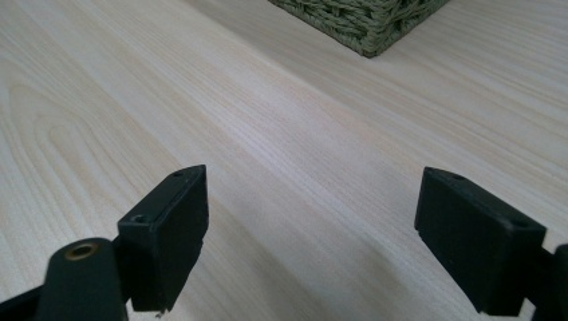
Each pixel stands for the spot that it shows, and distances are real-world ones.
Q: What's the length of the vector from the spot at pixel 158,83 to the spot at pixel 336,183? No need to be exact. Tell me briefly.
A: About 12 centimetres apart.
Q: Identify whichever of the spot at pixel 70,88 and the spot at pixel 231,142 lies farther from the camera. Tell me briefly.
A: The more distant is the spot at pixel 70,88.
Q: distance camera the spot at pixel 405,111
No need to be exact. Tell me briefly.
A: Estimated at 16 centimetres.
